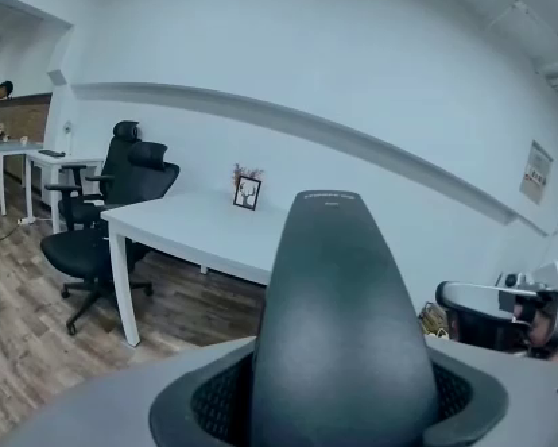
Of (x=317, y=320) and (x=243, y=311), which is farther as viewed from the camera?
(x=243, y=311)

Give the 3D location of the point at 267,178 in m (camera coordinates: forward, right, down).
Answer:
(1.557, -0.090, -0.334)

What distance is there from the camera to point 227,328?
122.3 centimetres

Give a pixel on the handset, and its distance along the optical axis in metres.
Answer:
(343, 346), 0.065 metres

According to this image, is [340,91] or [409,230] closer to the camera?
[340,91]

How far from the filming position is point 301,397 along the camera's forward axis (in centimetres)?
5.4

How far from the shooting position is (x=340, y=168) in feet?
4.726

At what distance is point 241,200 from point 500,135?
2.076m

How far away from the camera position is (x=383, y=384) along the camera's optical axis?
0.164 feet

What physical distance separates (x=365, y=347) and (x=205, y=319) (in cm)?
142.7

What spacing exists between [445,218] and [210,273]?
6.822 ft

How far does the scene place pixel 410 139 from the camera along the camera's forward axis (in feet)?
3.821

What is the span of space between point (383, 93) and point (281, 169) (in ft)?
2.957

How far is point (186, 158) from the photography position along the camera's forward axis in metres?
1.635

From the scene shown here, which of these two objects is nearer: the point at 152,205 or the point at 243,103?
the point at 152,205

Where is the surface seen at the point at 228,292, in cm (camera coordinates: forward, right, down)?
(158.0, -41.1, 53.0)

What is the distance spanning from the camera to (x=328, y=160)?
56.95 inches

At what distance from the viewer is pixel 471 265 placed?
1.350 metres
